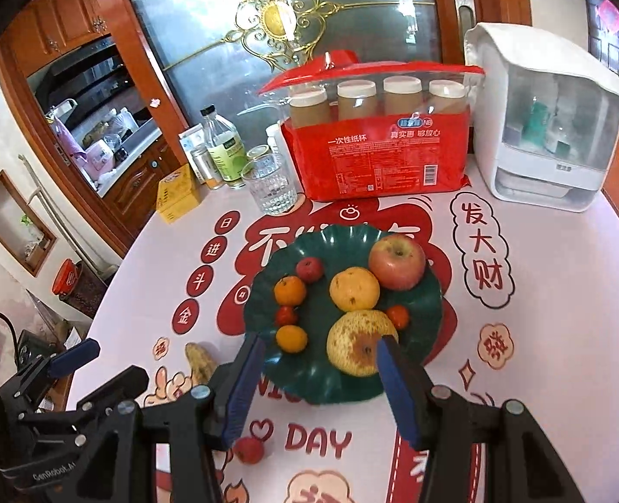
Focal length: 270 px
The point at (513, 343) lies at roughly 22.9 cm from the camera.
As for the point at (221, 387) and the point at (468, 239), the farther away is the point at (468, 239).
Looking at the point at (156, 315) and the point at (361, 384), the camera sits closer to the point at (361, 384).
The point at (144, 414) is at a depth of 6.2 cm.
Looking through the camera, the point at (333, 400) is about 23.3 cm away.
